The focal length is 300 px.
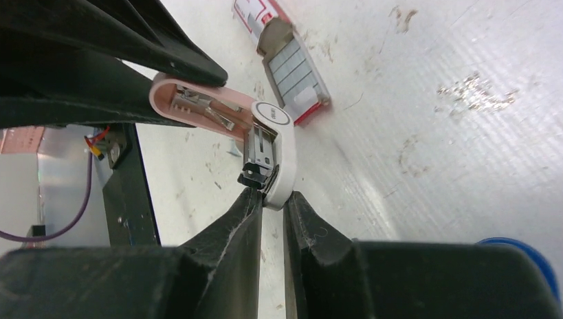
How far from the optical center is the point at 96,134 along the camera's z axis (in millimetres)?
542

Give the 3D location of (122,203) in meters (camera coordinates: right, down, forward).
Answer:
(-0.243, 0.067, 0.449)

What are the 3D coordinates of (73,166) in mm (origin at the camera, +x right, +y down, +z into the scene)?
(-454, 16, 642)

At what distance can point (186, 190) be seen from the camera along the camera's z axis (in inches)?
13.53

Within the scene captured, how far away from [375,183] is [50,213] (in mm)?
838

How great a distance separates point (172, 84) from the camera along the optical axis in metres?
0.146

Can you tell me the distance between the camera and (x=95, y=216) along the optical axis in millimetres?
520

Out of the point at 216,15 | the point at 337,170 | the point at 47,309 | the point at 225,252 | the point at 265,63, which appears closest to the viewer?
the point at 47,309

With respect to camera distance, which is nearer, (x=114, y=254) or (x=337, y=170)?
(x=114, y=254)

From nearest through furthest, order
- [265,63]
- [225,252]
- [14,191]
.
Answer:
[225,252] → [265,63] → [14,191]

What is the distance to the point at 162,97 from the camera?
0.487 feet

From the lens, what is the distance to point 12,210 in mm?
857

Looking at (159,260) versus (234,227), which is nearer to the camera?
(159,260)

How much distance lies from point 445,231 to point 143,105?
0.581ft

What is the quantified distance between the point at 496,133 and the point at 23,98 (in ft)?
0.730

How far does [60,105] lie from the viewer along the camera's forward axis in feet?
0.423

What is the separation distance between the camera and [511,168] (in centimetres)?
15.2

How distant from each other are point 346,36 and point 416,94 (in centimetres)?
7.3

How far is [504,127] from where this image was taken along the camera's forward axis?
0.155 meters

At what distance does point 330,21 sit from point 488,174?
15.6 cm

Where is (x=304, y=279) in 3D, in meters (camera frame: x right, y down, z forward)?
(0.004, 0.023, 0.057)

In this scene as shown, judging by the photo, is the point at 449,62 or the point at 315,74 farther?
the point at 315,74
